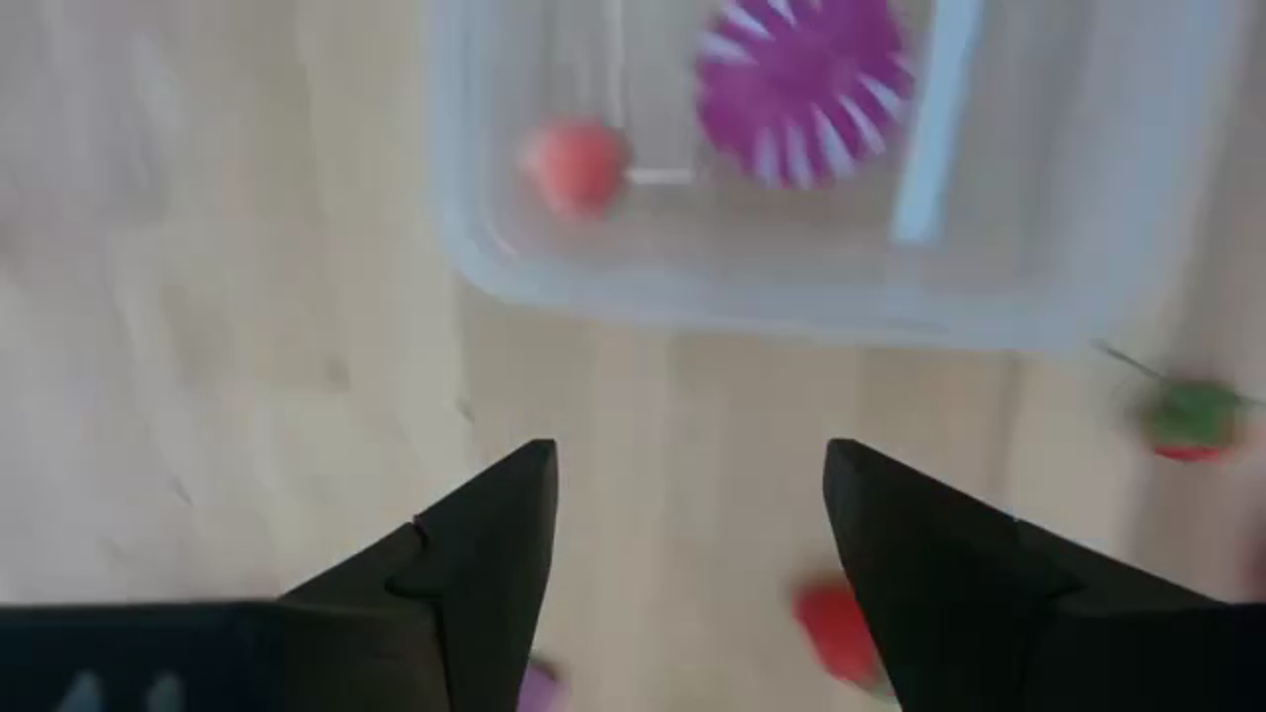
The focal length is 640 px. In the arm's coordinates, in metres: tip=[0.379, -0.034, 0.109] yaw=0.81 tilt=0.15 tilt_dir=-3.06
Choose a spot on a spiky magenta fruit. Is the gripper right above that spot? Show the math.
Spiky magenta fruit: at (802, 86)
Going straight down, the gripper lands at: (706, 335)
Offset right in the image ≈ 0.022 m
Offset up in the image ≈ 0.072 m
Image right, in the arm's axes = (cos(yaw), sin(yaw)) = (cos(0.81), sin(0.81)) = (0.689, 0.724)
Image up, in the arm's axes = (-sin(yaw), cos(yaw)) = (-0.724, 0.689)
Move = offset right × image right + offset up × image up = 0.022 × (0.689, 0.724) + 0.072 × (-0.724, 0.689) = (-0.037, 0.066) m
Goal = tip + move = (0.379, -0.034) + (-0.037, 0.066) = (0.342, 0.032) m
Distance to move = √((-0.037)² + 0.066²) = 0.076 m
Lined up (within 0.02 m)? 0.076 ≥ 0.02, so no
